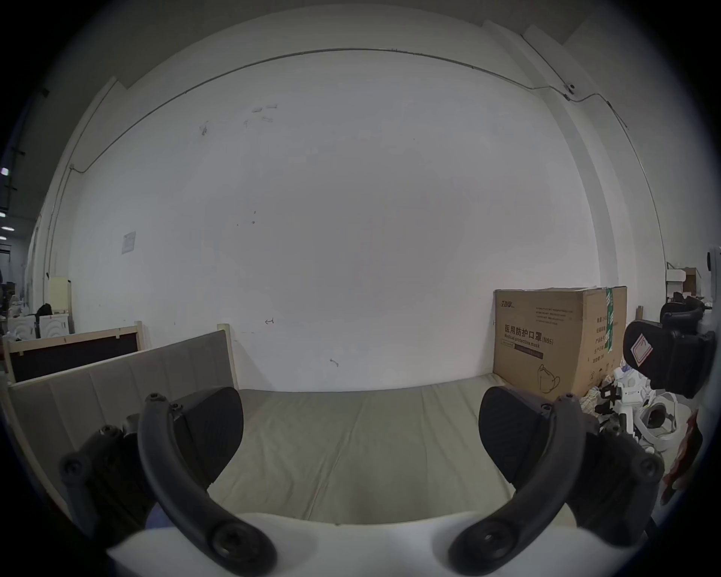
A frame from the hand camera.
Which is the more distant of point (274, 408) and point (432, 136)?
point (432, 136)
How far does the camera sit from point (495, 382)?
approx. 92.9 cm
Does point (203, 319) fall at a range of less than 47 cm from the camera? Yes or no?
no
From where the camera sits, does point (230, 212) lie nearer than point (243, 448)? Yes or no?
no
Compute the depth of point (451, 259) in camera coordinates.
approx. 106.7 cm
